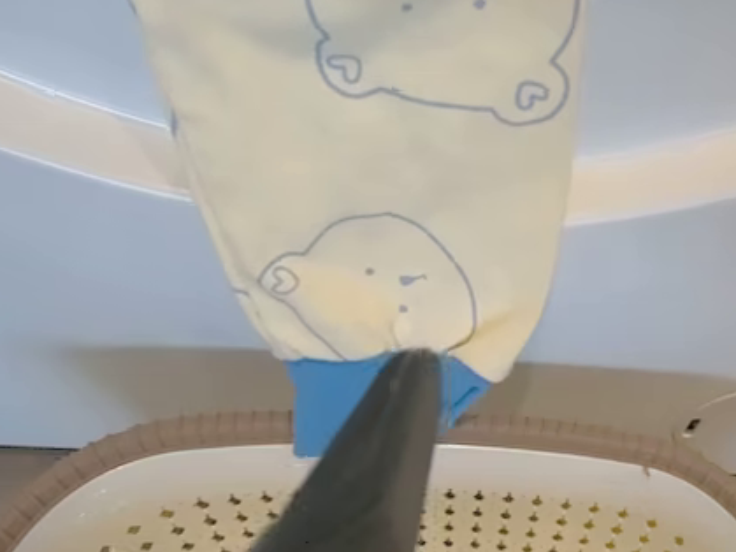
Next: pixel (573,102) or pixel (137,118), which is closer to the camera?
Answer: Pixel (573,102).
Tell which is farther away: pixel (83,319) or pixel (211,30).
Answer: Pixel (83,319).
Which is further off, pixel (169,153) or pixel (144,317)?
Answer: Pixel (144,317).
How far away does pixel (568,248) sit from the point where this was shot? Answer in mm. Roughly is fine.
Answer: 282 millimetres.
